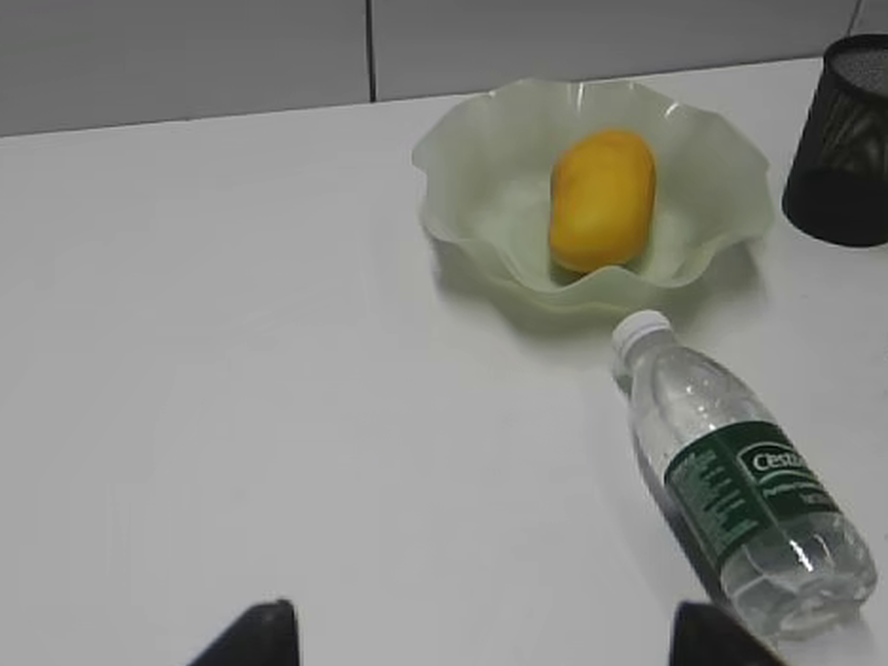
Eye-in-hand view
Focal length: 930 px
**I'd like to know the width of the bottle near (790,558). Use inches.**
2.2 in

